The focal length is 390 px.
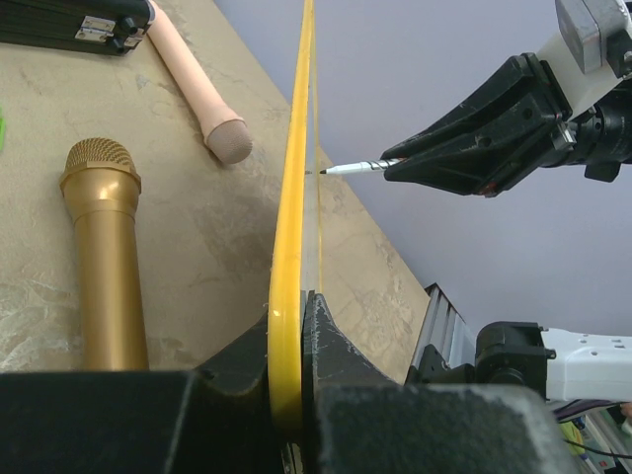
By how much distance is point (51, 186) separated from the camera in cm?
26.3

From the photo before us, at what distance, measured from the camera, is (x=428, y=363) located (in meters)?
0.524

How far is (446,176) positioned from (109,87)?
321 millimetres

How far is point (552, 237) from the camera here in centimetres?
64.0

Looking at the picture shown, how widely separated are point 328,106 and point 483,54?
0.268m

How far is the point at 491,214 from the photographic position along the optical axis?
26.21 inches

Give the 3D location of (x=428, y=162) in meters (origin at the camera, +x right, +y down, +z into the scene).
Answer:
(0.084, -0.061, 0.304)

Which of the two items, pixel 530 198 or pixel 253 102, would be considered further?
pixel 530 198

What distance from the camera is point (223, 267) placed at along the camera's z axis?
1.139ft

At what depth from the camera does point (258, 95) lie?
0.611m

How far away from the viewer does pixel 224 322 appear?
0.314 meters

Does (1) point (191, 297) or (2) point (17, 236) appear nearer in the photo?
(2) point (17, 236)

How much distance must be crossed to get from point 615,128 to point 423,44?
0.444 m

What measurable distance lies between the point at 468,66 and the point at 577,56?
420 millimetres

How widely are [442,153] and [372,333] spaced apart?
10.28 inches

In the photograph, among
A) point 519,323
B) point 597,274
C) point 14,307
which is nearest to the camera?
point 14,307

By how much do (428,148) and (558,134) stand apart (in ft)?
0.300

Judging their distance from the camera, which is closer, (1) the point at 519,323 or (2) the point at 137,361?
(2) the point at 137,361

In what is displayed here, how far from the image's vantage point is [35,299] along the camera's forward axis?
219 mm

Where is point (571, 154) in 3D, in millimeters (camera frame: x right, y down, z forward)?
(178, -61, 272)

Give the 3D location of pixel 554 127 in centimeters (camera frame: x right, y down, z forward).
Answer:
(15.6, -7.6, 25.6)

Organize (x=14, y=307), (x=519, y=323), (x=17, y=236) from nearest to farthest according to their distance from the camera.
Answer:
1. (x=14, y=307)
2. (x=17, y=236)
3. (x=519, y=323)

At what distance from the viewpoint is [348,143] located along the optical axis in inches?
27.98
